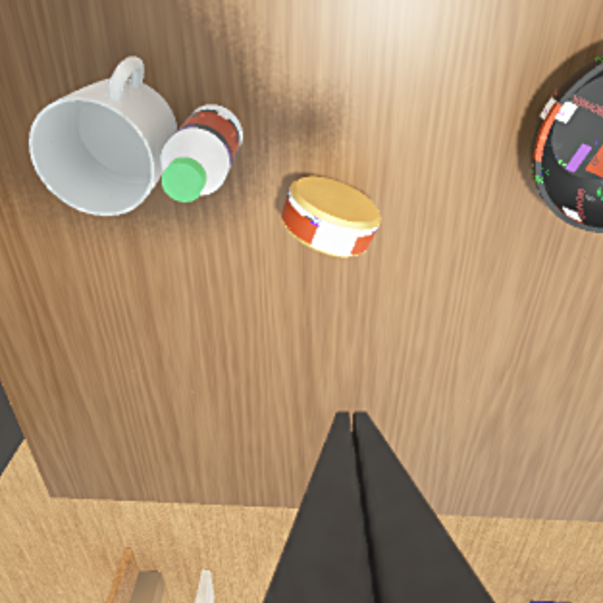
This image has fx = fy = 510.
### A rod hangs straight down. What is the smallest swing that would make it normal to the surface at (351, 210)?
~90 degrees

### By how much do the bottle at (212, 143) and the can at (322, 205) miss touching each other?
~53 millimeters

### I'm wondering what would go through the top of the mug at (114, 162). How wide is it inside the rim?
~91 millimeters

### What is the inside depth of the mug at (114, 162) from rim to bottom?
~74 millimeters

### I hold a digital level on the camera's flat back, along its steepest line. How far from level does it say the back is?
~37 degrees

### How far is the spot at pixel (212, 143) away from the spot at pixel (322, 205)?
~102 millimeters

